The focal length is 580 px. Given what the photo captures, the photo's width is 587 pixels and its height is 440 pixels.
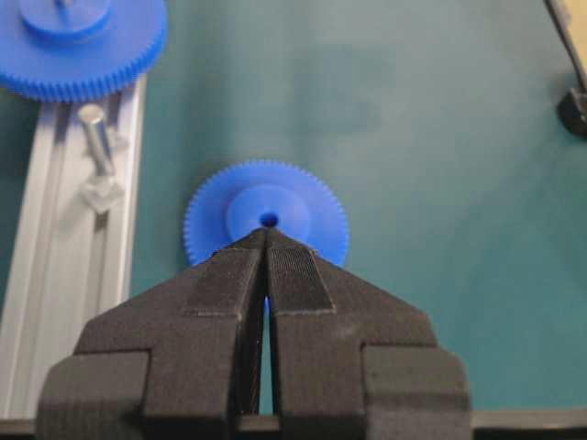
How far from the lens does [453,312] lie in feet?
1.22

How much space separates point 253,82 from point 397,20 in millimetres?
148

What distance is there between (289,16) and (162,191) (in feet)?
0.65

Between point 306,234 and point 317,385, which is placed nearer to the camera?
point 317,385

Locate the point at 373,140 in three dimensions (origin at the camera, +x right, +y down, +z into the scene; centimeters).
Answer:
(6.8, -5.6, 43.4)

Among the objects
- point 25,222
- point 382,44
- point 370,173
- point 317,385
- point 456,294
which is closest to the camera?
point 317,385

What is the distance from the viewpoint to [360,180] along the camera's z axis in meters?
0.41

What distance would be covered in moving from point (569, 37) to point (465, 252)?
0.16 meters

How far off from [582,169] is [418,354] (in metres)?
0.42

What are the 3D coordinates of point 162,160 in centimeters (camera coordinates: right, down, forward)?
(-8.3, -3.8, 40.2)

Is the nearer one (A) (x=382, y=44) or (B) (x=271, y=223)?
(B) (x=271, y=223)

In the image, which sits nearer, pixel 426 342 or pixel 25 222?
pixel 426 342

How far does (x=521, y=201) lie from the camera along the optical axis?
422 mm

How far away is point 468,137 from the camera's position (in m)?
0.45

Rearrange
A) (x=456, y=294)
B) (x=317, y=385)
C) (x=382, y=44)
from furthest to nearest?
(x=382, y=44), (x=456, y=294), (x=317, y=385)

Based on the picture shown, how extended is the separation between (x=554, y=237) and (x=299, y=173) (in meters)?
0.19

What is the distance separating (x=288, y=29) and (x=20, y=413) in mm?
343

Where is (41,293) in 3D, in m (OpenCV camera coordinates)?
(-0.137, 0.044, 0.330)

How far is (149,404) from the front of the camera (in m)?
0.08

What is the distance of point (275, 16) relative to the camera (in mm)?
487

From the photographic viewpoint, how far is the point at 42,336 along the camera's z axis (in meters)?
0.32

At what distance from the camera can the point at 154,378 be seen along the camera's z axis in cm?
8.8

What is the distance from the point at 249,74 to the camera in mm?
450
